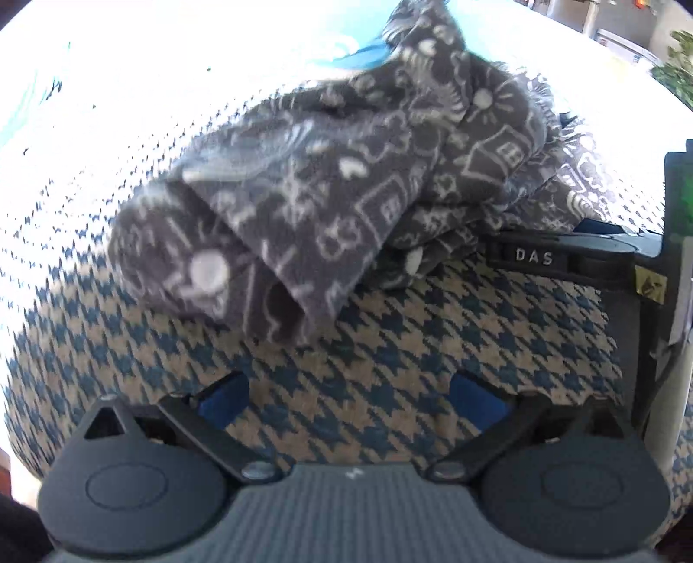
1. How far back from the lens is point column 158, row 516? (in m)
~0.040 m
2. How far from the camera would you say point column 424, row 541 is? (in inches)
~1.6 in
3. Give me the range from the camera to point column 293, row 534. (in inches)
~1.7 in
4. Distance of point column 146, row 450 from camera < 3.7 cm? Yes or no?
no
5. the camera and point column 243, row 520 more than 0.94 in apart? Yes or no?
yes
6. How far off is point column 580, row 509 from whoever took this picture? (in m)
~0.038 m
